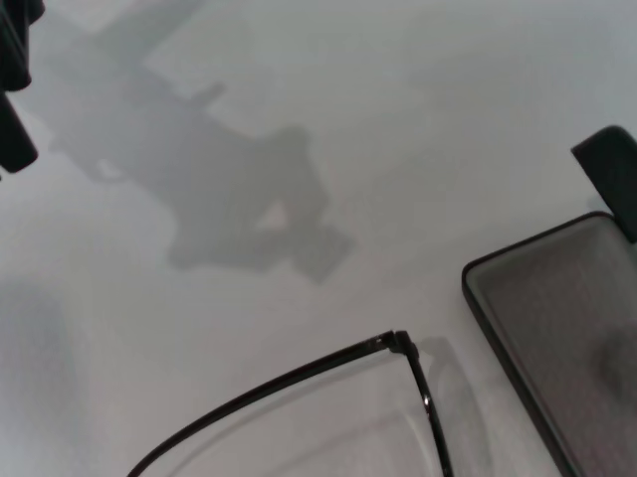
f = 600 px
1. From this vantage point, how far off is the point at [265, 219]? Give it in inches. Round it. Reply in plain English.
Maybe 12 inches.
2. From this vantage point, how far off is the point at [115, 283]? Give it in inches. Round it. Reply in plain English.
Maybe 12 inches.
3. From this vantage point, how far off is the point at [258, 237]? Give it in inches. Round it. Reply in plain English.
Maybe 12 inches.
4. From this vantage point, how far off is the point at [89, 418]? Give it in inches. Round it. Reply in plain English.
Maybe 11 inches.
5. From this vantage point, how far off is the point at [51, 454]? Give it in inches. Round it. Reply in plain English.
Maybe 11 inches.
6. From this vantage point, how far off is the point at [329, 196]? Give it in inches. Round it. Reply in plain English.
Maybe 12 inches.
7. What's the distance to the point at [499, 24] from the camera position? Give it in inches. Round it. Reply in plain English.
About 13 inches from the camera.
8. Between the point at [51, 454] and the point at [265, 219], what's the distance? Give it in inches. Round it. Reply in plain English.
About 6 inches.
